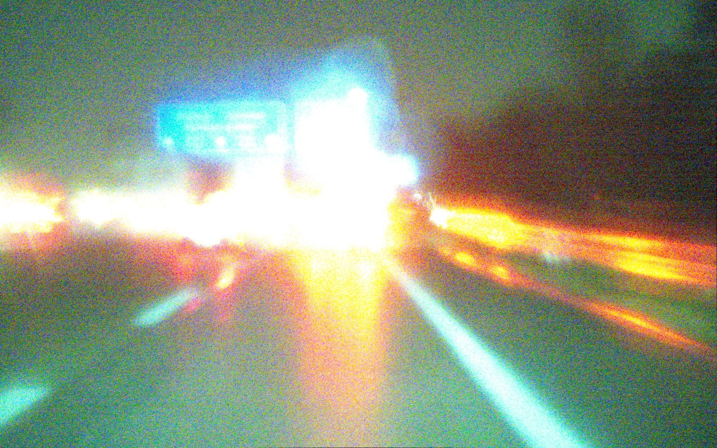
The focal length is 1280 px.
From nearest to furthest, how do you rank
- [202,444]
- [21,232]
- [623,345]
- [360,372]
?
[202,444], [360,372], [623,345], [21,232]

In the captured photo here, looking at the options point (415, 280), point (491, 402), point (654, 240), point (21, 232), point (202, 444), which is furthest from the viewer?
point (21, 232)

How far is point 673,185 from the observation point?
37.0m

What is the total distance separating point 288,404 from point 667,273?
37.5ft

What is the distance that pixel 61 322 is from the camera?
1575cm

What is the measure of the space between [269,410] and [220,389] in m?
1.22

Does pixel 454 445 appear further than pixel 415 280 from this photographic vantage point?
No

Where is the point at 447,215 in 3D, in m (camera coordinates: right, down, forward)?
(4.41, -0.16, 62.00)

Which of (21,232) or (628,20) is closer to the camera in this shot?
(628,20)

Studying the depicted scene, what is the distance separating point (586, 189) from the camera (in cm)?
3767

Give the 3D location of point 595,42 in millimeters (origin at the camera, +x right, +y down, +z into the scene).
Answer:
(6962, -5121, 37219)

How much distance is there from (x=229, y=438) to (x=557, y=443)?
2.10 metres

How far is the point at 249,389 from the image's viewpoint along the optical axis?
34.5 feet

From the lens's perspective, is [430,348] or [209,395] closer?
[209,395]

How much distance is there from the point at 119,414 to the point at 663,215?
30.6m

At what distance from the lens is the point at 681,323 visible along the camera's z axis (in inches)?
641

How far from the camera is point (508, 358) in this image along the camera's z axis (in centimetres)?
1180

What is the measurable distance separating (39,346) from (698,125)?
87.1ft

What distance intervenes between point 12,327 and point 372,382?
614 cm

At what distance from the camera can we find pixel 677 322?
16.3m

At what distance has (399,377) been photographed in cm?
1099

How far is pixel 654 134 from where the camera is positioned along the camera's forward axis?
1465 inches

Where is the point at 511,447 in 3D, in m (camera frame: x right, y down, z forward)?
(0.98, 1.42, 8.03)
